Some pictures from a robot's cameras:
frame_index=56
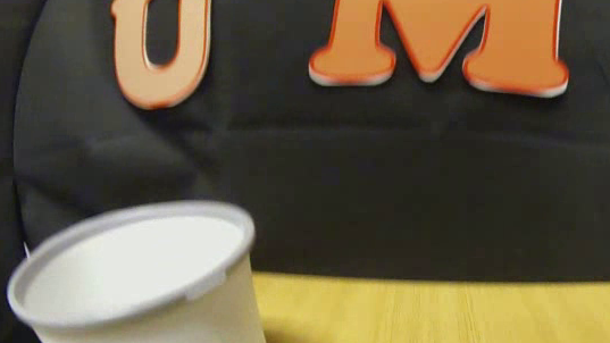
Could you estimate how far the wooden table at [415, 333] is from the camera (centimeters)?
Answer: About 40.9 centimetres
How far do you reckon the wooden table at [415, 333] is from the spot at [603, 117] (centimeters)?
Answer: About 43.4 centimetres
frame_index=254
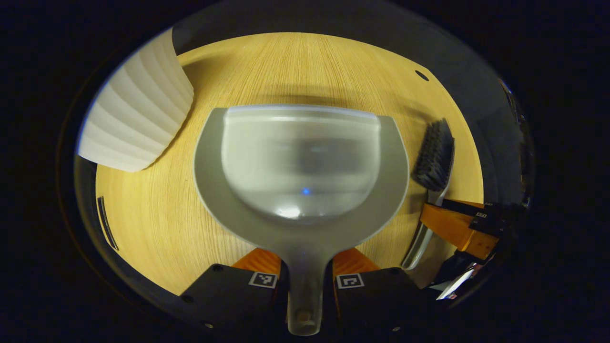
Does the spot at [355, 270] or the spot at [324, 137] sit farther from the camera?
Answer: The spot at [324, 137]
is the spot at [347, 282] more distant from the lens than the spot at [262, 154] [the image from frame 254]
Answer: Nope
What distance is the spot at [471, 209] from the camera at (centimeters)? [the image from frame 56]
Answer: About 46.9 centimetres
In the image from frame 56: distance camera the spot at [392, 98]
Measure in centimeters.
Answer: About 45.6 centimetres
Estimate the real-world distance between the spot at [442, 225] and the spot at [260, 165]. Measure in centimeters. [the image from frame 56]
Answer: About 28.6 centimetres
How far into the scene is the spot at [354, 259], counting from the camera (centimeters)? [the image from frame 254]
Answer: About 8.9 centimetres
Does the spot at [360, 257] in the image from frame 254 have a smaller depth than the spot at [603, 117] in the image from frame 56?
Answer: Yep
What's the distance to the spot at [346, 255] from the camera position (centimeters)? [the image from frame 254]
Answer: About 9.5 centimetres
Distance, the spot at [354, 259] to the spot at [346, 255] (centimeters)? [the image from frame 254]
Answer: About 0.8 centimetres
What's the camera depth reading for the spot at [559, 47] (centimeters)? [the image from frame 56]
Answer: About 36.7 centimetres
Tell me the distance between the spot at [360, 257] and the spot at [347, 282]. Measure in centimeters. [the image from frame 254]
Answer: About 3.5 centimetres
